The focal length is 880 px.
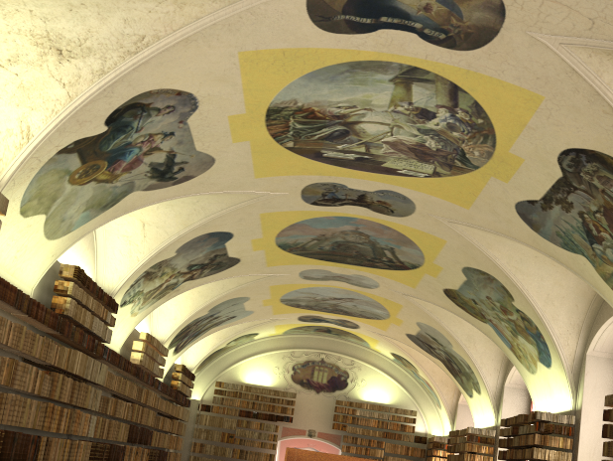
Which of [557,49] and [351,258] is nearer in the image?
[557,49]

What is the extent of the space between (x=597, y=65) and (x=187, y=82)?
558cm

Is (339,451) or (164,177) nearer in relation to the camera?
(164,177)

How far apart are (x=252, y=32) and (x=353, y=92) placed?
7.86 ft

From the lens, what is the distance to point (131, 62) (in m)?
11.7

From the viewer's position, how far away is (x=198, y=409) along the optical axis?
1411 inches

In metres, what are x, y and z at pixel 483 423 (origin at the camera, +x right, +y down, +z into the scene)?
(5.92, 6.44, 28.96)

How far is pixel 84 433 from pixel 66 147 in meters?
7.63

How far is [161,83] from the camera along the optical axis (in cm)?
1255

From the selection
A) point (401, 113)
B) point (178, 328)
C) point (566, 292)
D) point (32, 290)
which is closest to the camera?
point (401, 113)

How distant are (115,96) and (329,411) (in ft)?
86.4

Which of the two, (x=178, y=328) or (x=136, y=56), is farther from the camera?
(x=178, y=328)

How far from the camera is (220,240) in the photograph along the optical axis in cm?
2113

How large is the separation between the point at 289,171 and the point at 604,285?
625 cm

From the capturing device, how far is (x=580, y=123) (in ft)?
40.1

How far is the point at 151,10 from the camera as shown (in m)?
11.0

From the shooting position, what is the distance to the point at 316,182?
17.8 m

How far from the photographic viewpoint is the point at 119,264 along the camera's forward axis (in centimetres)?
1989

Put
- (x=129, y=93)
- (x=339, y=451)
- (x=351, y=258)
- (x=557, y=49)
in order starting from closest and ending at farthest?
(x=557, y=49) < (x=129, y=93) < (x=351, y=258) < (x=339, y=451)

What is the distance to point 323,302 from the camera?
30.3m

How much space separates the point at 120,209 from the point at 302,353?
2204 centimetres

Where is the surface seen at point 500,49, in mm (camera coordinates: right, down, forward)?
(2481, -2307, 11390)

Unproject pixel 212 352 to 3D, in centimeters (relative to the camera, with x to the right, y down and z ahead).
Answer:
(-380, 493, 3549)
